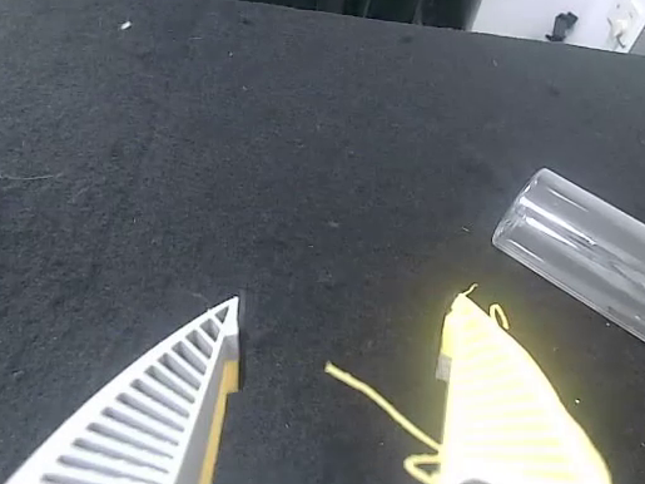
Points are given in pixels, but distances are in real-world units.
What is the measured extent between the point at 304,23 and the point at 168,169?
172 millimetres

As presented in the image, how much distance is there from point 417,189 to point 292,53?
13.4 cm

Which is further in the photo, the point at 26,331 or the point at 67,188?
the point at 67,188

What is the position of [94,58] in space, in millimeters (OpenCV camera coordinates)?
(-134, -108, 333)

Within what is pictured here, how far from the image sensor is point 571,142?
13.57 inches

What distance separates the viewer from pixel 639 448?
218mm

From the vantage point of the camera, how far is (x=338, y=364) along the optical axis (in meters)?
0.23

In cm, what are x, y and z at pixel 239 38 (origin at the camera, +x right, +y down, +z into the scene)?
(-5.4, -13.2, 36.8)

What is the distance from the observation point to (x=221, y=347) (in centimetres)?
10.8

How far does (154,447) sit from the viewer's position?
0.276ft

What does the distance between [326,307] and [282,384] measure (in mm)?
40

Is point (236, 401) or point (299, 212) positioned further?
point (299, 212)

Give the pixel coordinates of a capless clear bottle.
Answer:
(605, 261)

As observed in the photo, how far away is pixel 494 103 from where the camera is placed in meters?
0.36

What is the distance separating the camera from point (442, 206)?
0.963 ft

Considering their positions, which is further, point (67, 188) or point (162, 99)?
point (162, 99)

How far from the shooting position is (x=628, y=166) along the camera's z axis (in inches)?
13.26
